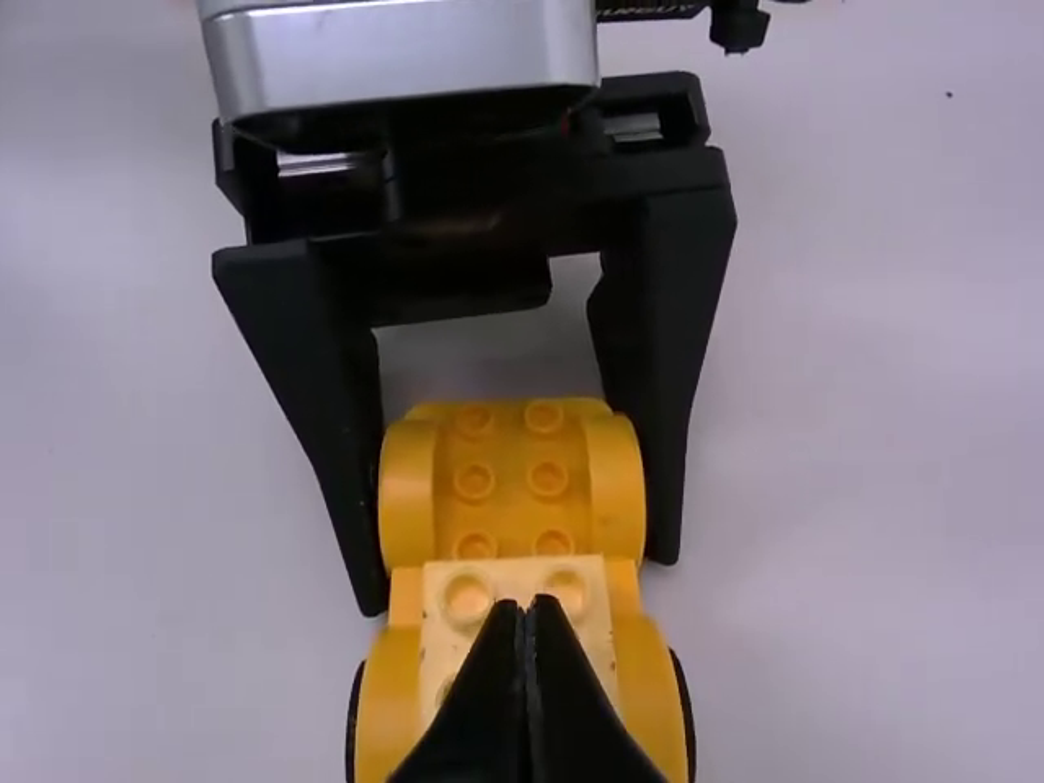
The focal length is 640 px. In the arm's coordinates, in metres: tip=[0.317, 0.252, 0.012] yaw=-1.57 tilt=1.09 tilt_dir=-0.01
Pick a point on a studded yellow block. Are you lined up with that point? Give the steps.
Studded yellow block: at (539, 477)
Where the gripper would land, going straight down: (527, 705)
Gap right in the picture ≈ 0.003 m
Gap up in the picture ≈ 0.041 m
Picture right, in the arm's axes = (cos(yaw), sin(yaw)) = (cos(-1.57), sin(-1.57)) = (0.001, -1.000)
Picture up, in the arm's axes = (-sin(yaw), cos(yaw)) = (1.000, 0.001)
Move = gap right × picture right + gap up × picture up = 0.003 × (0.001, -1.000) + 0.041 × (1.000, 0.001) = (0.041, -0.003) m
New position = tip + move = (0.317, 0.252) + (0.041, -0.003) = (0.358, 0.249) m
Length of the move = √(0.041² + (-0.003)²) = 0.041 m
Lined up (within 0.02 m)? 0.041 ≥ 0.02, so no
